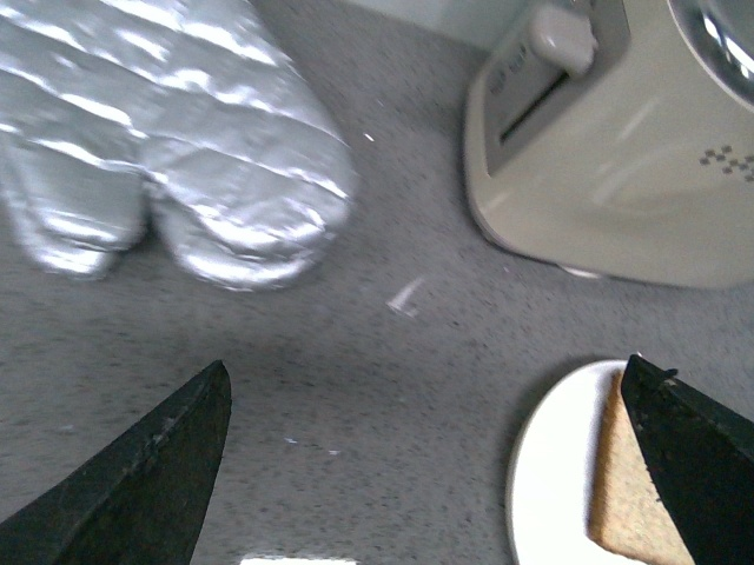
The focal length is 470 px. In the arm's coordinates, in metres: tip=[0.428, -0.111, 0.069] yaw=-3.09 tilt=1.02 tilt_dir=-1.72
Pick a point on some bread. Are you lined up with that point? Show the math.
Bread: pixel (629, 529)
Going straight down, the gripper lands at: (290, 461)
Gap right in the image ≈ 0.202 m
Gap up in the image ≈ -0.030 m
Image right, in the arm's axes = (cos(yaw), sin(yaw)) = (cos(-3.09), sin(-3.09)) = (-0.999, -0.052)
Image up, in the arm's axes = (-sin(yaw), cos(yaw)) = (0.052, -0.999)
Move = gap right * image right + gap up * image up = 0.202 * (-0.999, -0.052) + (-0.030) * (0.052, -0.999) = (-0.203, 0.019) m
New position = tip + move = (0.428, -0.111) + (-0.203, 0.019) = (0.225, -0.092) m
Length of the move = sqrt((-0.203)^2 + 0.019^2) = 0.204 m
Lined up (within 0.02 m)? 0.204 >= 0.02, so no
